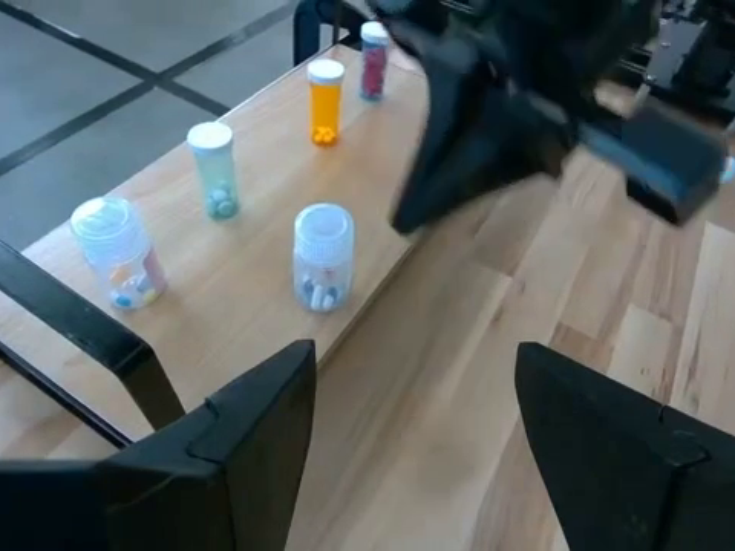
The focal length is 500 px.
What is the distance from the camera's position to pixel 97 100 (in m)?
1.929

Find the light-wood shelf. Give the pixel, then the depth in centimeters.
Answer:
(270, 198), 35.5 centimeters

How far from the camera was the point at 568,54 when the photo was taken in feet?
0.625

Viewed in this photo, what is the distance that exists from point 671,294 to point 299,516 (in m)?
0.329

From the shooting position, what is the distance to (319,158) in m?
0.387

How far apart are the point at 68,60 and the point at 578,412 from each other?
2.552 metres

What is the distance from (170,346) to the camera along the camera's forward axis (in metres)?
0.271

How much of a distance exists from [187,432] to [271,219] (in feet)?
0.934

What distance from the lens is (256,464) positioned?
0.067m

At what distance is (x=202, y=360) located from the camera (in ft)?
0.875

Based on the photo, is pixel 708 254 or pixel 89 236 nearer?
pixel 89 236

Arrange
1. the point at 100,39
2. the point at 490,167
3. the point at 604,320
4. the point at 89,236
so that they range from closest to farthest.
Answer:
the point at 490,167
the point at 89,236
the point at 604,320
the point at 100,39

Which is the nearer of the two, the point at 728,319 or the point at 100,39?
the point at 728,319

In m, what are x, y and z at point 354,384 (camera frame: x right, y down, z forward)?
(-0.008, 0.070, 0.318)

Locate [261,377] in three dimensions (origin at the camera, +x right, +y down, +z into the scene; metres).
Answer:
(-0.018, 0.017, 0.085)

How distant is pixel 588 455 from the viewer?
0.252 ft

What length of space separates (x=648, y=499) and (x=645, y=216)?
45.1 centimetres

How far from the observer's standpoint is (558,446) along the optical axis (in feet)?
0.284
